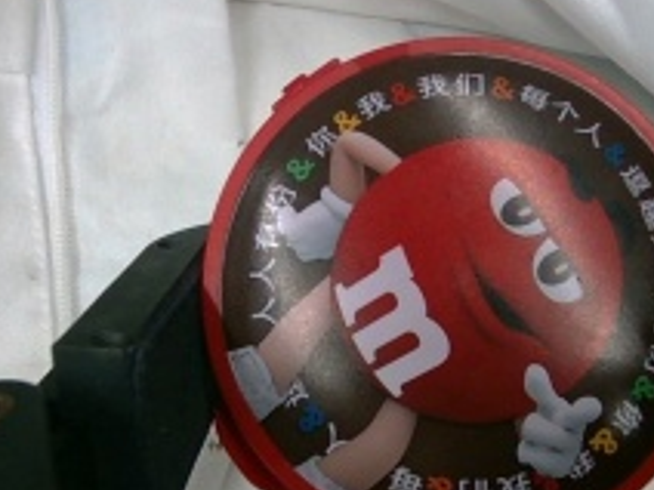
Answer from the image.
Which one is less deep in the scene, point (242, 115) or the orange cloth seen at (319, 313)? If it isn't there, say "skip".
skip
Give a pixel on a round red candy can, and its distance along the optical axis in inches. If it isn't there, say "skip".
(461, 297), 3.1 in
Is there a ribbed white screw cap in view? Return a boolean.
False
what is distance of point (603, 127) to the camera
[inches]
3.1 in
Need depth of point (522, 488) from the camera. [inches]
3.1 in
